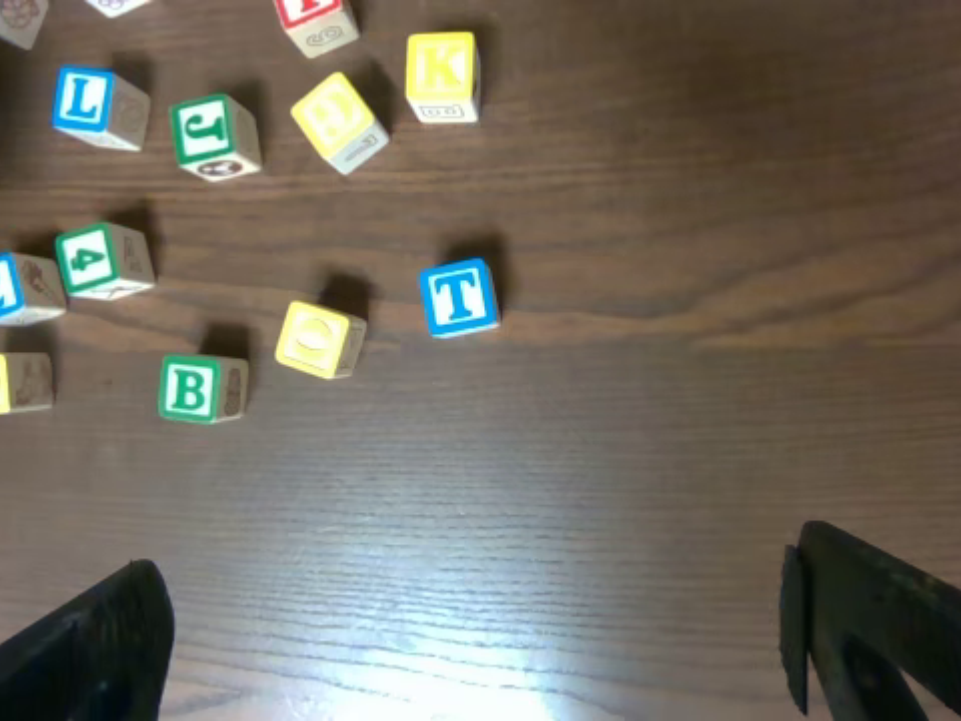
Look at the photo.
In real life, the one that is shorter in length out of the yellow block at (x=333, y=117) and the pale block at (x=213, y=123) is the yellow block.
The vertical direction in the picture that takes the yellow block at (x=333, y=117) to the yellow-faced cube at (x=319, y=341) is down.
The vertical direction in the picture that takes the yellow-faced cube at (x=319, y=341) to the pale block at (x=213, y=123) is up.
